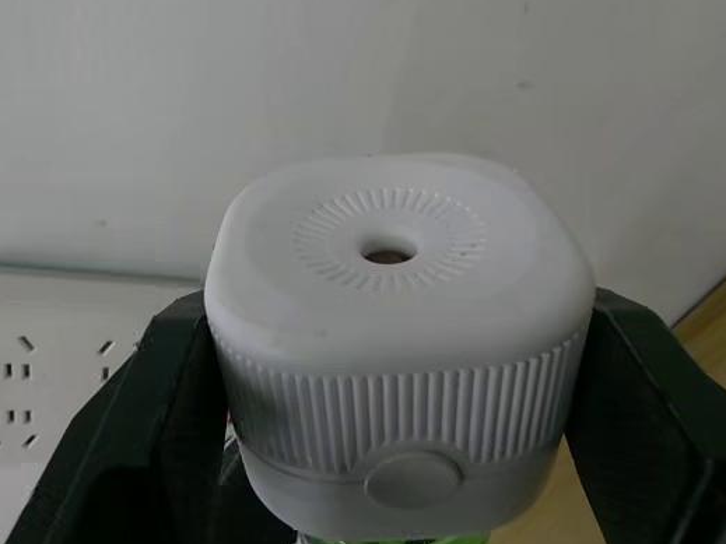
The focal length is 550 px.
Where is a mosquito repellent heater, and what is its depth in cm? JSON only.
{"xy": [400, 301], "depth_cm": 7.2}
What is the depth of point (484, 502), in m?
0.081
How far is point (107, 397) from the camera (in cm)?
6.6
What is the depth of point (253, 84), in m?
0.191
